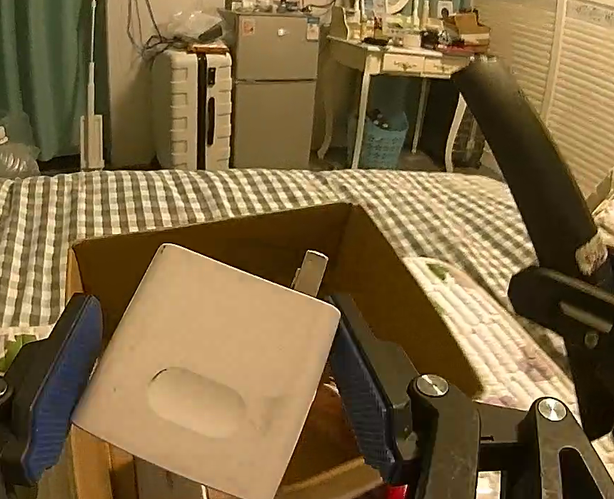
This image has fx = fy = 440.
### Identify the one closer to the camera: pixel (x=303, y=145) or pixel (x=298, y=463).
pixel (x=298, y=463)

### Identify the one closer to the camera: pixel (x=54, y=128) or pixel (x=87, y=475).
pixel (x=87, y=475)

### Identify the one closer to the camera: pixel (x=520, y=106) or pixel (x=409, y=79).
pixel (x=520, y=106)

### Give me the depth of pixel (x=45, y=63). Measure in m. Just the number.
1.68

